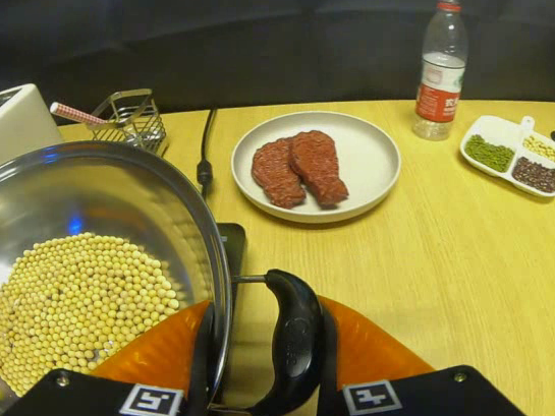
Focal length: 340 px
From where this photo was taken, how far away is the spot at pixel (242, 58)? 49 cm
Is the spot at pixel (381, 38) more in the foreground than the spot at pixel (43, 154)? Reply YES or NO. NO
Depth reading at the spot at pixel (419, 335)? 25 cm
Order the spot at pixel (229, 17) and the spot at pixel (106, 317) by distance to the camera: which is closest? the spot at pixel (106, 317)
From the camera, how far is the spot at pixel (246, 366)? 24 cm
